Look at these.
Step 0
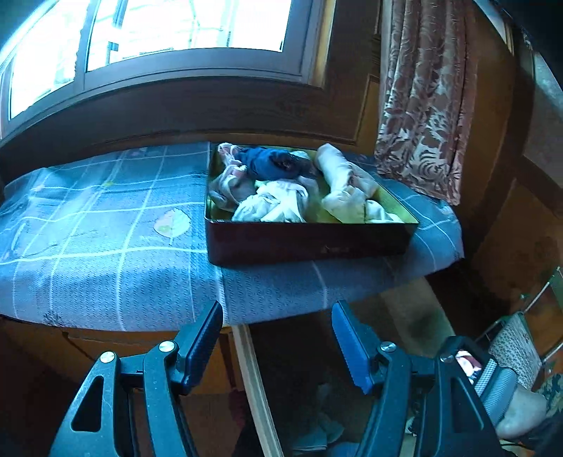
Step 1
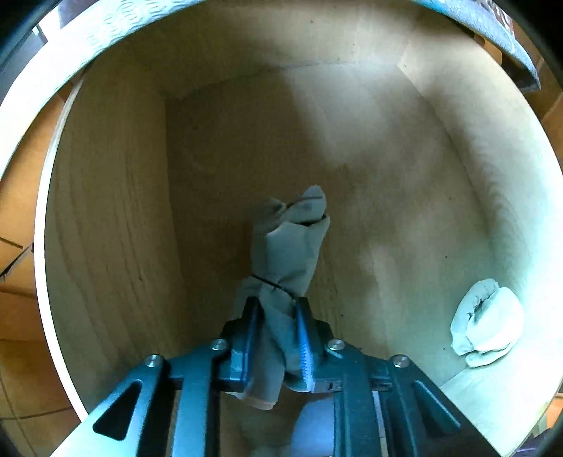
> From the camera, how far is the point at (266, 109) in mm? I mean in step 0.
487 mm.
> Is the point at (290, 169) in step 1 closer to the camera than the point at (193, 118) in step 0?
Yes.
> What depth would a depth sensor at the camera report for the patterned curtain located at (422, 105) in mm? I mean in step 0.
374 mm.
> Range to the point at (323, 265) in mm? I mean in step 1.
153 mm.
